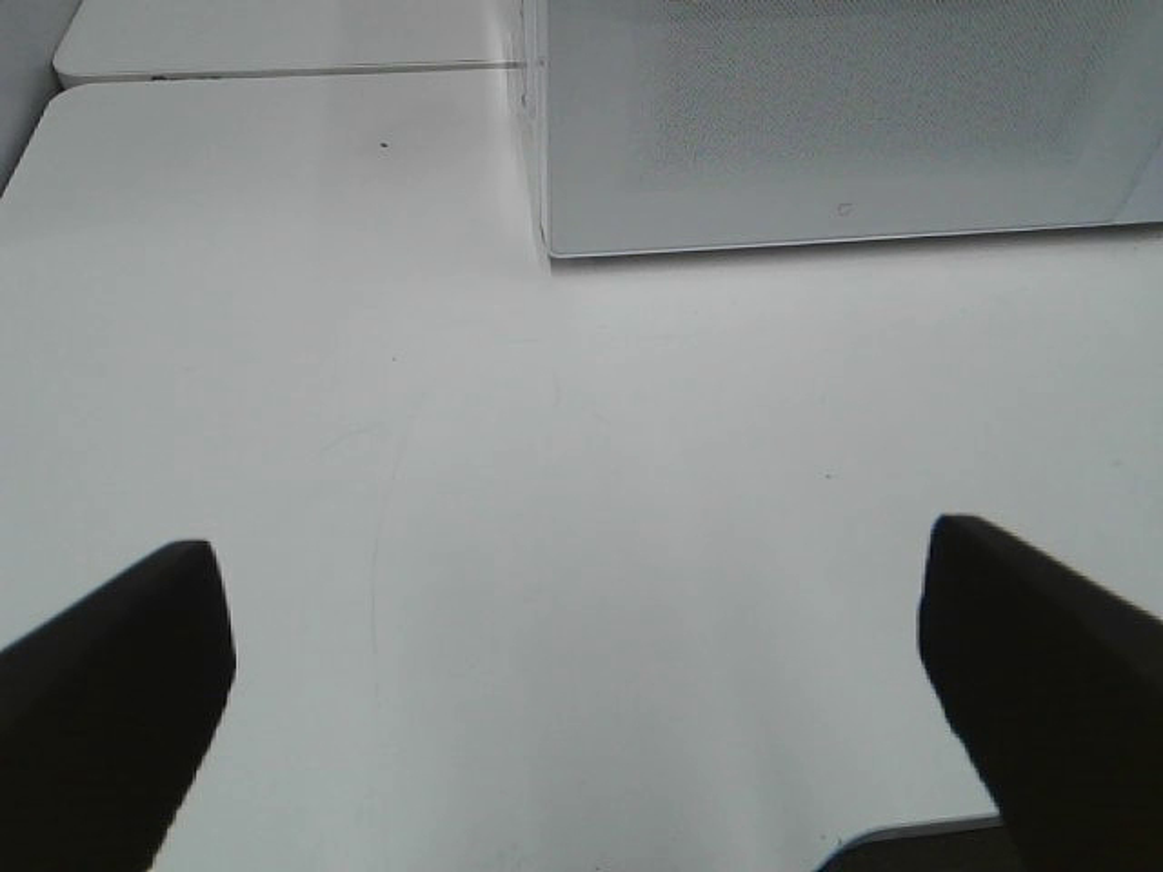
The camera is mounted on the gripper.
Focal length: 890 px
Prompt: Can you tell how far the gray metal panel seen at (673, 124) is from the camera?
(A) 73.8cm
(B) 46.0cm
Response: (B) 46.0cm

